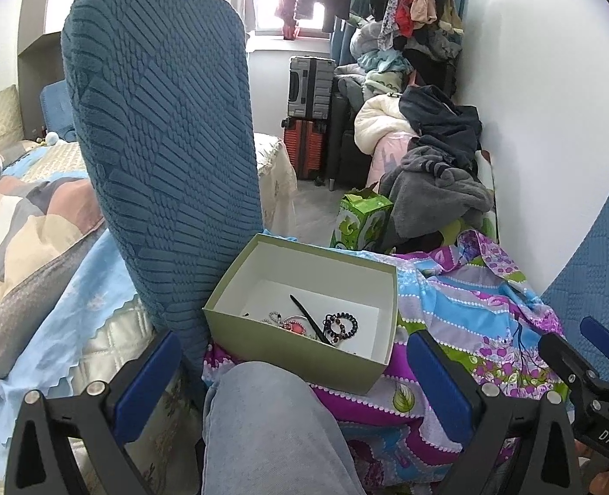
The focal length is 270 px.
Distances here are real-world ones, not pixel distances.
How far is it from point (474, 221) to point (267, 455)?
2.713 feet

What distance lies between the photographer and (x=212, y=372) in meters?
0.338

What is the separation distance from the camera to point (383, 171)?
113.0 centimetres

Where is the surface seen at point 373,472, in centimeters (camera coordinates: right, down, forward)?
(15.2, 46.9, 40.0)

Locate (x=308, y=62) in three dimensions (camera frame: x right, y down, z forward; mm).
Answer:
(37, -1072, 1285)

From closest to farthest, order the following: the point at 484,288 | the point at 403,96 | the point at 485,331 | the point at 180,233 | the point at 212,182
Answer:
the point at 180,233, the point at 212,182, the point at 485,331, the point at 484,288, the point at 403,96

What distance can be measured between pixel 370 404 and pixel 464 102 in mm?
1546

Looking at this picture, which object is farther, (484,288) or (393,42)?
(393,42)

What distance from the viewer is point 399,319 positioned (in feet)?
1.447

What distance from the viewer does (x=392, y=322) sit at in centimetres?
33.7

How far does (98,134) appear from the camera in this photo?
0.151 metres

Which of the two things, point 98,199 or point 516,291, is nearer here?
point 98,199

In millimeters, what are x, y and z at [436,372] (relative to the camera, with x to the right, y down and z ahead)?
(45, 42, 76)

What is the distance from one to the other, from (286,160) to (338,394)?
725mm

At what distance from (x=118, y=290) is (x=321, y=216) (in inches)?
50.86

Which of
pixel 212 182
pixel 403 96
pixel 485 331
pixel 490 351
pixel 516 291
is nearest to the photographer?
pixel 212 182

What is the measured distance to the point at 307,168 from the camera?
67.76 inches

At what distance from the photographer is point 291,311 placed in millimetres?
461

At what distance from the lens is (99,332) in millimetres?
224

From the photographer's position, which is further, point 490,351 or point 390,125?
point 390,125

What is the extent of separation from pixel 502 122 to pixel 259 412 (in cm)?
125.9

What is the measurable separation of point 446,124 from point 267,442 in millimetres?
1159

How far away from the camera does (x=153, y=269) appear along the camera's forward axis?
0.248m
